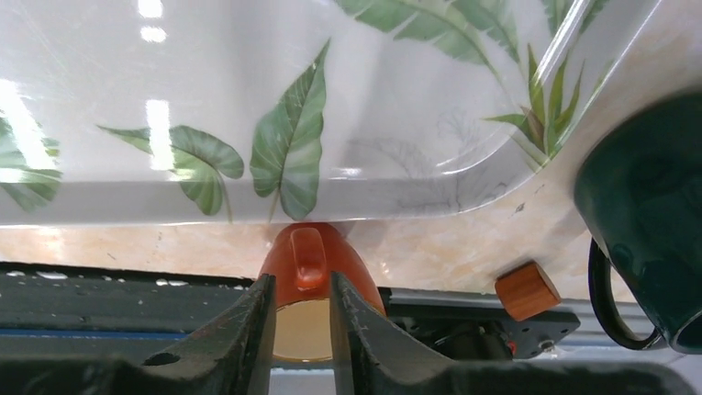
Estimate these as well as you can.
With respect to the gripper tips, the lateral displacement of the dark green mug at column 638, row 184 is 0.145 m right.
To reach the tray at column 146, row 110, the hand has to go left.
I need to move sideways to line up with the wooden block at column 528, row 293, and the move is 0.142 m right.
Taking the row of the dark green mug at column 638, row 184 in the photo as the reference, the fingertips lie below it.
